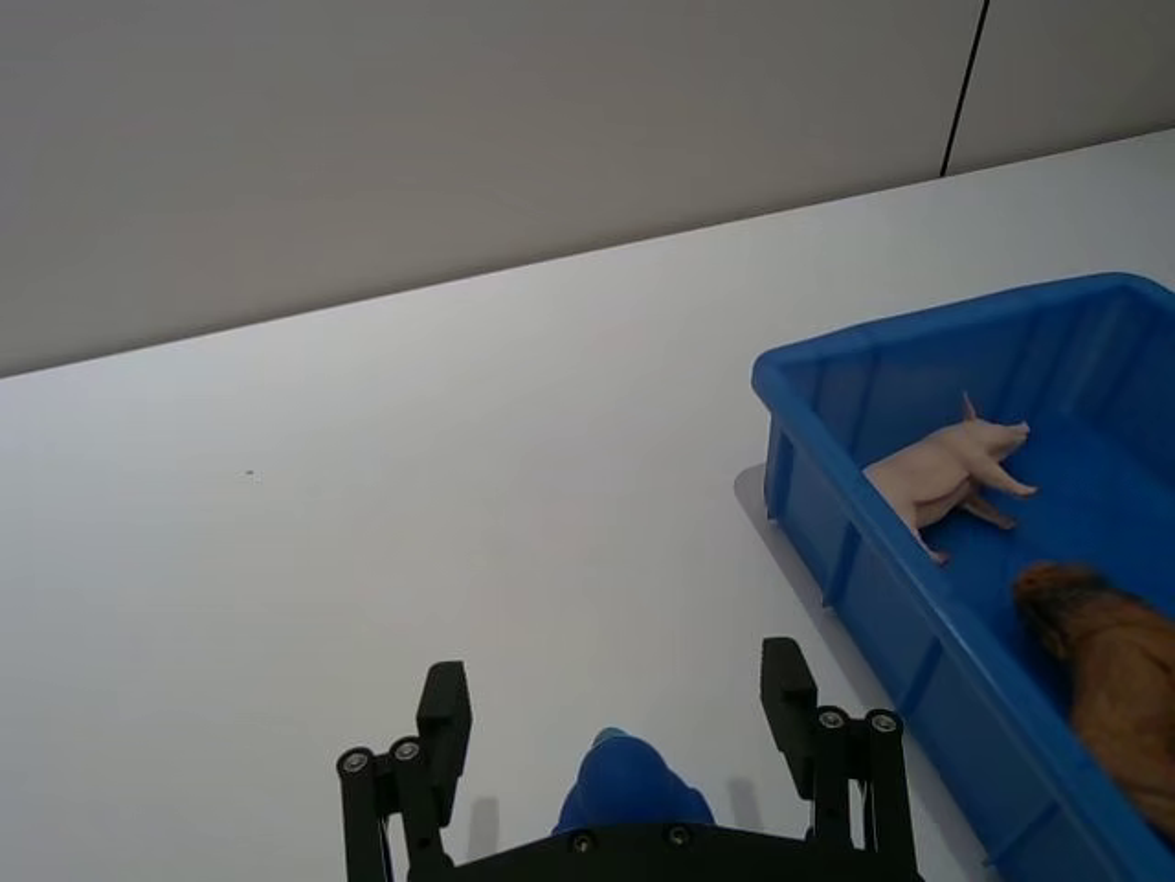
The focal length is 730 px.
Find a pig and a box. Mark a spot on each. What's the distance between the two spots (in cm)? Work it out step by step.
Pig: pixel (948, 474), depth: about 27.5 cm
Box: pixel (863, 552), depth: about 23.3 cm
Offset across the image: about 5.3 cm
Depth offset = 27.5 - 23.3 = 4.2 cm
Distance = sqrt(offset across the image^2 + depth offset^2) = sqrt(5.3^2 + 4.2^2) = 6.8 cm
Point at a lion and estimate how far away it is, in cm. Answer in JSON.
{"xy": [1111, 680], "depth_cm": 21.1}
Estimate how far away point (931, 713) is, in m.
0.219
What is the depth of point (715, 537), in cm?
30.1
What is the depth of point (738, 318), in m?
0.411
